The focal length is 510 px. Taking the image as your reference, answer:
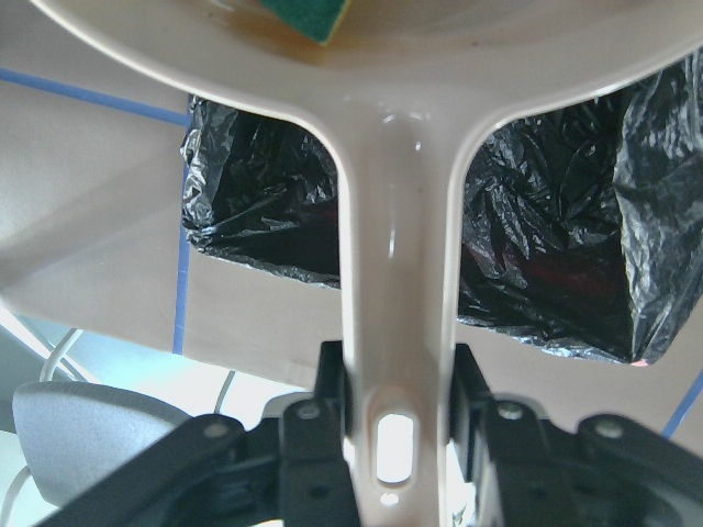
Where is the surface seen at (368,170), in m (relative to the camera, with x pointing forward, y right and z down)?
(0.120, 0.003, -0.022)

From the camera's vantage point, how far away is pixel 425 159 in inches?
4.72

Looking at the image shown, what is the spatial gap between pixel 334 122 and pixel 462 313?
270mm

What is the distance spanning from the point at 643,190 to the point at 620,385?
27.0 centimetres

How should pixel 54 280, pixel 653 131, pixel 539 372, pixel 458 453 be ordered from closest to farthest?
pixel 458 453
pixel 653 131
pixel 539 372
pixel 54 280

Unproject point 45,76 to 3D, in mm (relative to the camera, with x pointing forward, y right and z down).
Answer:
(424, -261, -156)

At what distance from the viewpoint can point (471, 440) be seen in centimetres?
11.5

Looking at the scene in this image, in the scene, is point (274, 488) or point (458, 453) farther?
point (458, 453)

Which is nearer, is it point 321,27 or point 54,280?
point 321,27

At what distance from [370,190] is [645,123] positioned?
24.3cm

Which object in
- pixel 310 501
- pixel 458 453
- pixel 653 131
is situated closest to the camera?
pixel 310 501

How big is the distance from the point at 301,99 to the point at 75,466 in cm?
164.0

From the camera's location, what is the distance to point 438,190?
4.79 inches

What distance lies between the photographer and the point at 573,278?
37.4 cm

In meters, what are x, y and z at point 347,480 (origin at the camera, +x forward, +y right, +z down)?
(0.083, -0.001, 0.036)

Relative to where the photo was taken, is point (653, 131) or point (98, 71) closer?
point (653, 131)

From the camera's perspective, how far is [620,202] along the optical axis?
307 millimetres

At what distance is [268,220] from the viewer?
0.375 metres

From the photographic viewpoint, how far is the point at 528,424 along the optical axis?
0.100 m

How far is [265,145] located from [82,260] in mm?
291

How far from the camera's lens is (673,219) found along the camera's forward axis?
30.5 cm

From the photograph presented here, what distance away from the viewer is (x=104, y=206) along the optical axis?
47.1 cm

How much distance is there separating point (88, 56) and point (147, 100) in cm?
5.6
